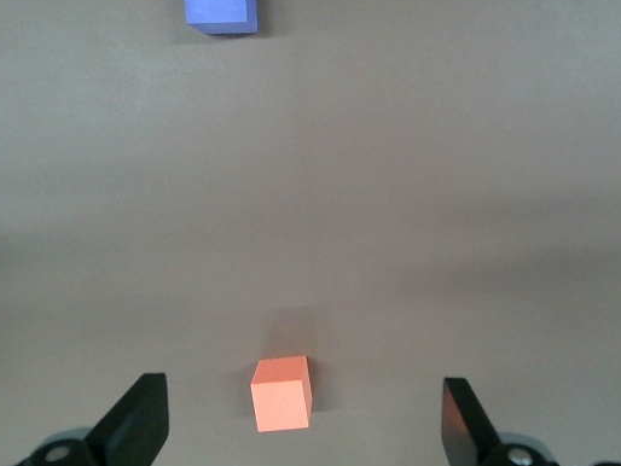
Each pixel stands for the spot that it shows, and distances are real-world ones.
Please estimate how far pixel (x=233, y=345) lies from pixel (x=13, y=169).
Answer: About 33.3cm, straight-line.
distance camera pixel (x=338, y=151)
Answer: Roughly 53.4cm from the viewpoint.
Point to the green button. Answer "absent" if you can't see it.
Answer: absent
